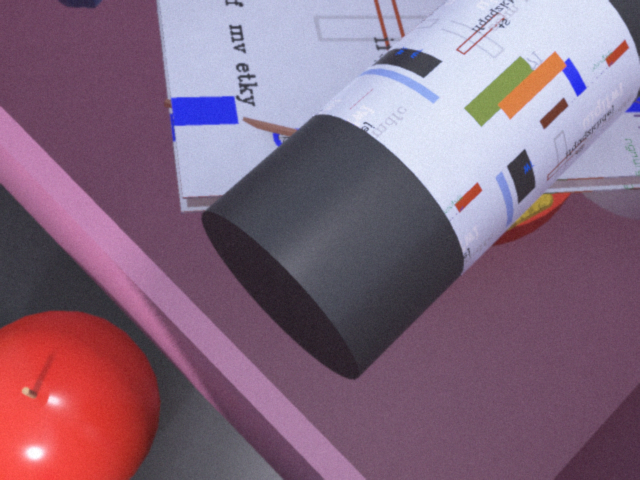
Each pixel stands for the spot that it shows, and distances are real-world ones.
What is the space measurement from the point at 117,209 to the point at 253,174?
208 millimetres

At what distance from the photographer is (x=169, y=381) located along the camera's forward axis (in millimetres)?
407

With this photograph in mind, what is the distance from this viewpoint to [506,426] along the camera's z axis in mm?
399

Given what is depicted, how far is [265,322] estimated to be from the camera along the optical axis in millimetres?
413

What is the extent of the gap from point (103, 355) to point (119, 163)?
122 millimetres

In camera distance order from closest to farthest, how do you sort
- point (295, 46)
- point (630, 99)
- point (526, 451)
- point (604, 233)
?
point (630, 99) → point (295, 46) → point (526, 451) → point (604, 233)

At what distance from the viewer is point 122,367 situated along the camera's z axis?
0.35 m

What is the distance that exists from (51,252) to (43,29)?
117 millimetres

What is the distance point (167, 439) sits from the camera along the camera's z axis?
39.9cm

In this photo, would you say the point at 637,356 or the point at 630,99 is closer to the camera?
the point at 630,99

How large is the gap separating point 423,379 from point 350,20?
164 millimetres

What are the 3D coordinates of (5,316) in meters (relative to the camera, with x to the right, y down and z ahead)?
(-0.143, 0.035, 0.415)

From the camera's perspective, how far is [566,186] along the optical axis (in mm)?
320

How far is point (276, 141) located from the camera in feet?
0.97

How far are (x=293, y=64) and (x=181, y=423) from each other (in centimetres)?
17.3

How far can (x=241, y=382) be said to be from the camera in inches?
7.35

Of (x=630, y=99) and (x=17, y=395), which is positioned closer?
(x=630, y=99)

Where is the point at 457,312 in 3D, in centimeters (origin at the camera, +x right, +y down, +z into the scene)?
(6.2, 3.3, 41.5)

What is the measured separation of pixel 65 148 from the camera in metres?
0.44

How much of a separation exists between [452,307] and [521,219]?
0.06 meters

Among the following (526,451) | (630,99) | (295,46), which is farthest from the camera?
(526,451)

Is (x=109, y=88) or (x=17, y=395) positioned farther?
(x=109, y=88)

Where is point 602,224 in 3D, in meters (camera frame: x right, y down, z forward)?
(0.133, -0.007, 0.429)
